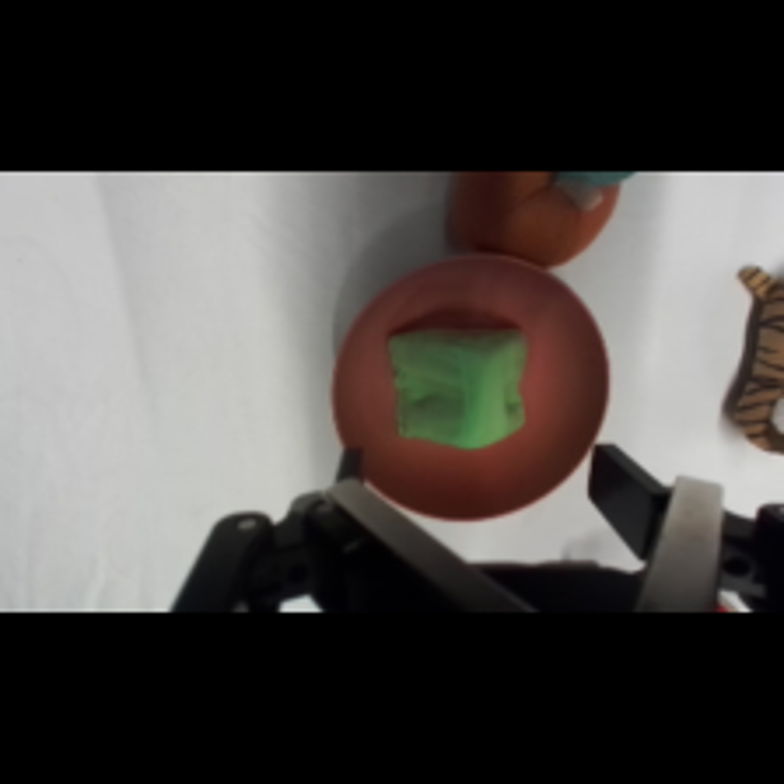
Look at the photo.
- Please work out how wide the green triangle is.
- Looks like 85 millimeters.
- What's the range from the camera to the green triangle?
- About 288 millimeters from the camera.
